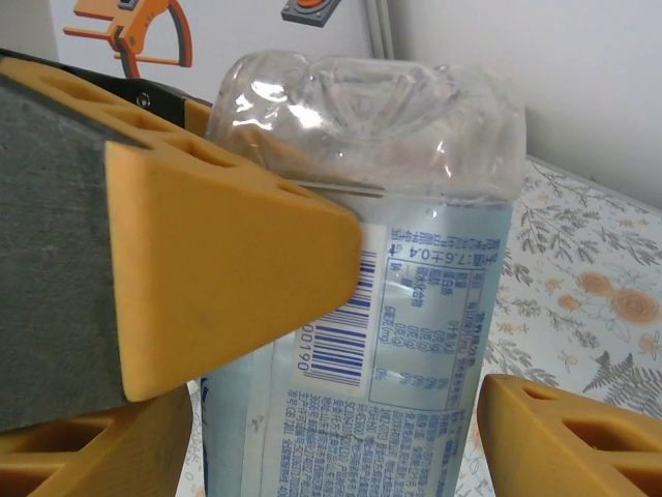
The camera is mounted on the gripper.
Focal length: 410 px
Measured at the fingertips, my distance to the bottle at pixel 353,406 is 1.0 cm.
